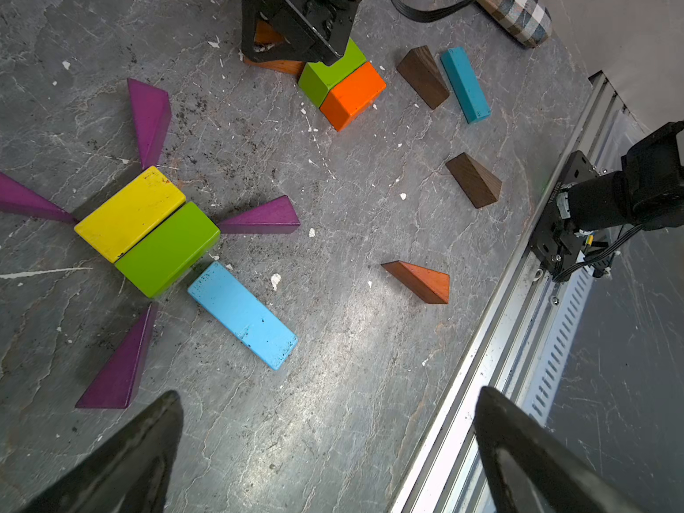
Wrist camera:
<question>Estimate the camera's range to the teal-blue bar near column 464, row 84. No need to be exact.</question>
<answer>361 millimetres</answer>
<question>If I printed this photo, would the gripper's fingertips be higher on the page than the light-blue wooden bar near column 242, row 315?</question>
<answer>no</answer>
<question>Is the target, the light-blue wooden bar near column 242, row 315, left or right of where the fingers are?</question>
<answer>left</answer>
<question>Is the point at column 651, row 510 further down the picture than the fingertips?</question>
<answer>yes</answer>
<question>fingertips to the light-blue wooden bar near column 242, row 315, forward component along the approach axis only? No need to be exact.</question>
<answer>110 millimetres</answer>
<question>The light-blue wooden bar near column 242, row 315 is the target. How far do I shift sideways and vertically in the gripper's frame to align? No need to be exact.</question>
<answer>left 63 millimetres, then down 55 millimetres</answer>
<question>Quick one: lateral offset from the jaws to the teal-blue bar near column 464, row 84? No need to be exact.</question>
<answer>right 167 millimetres</answer>
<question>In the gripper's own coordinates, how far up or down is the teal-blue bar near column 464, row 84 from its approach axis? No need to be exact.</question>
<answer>up 86 millimetres</answer>
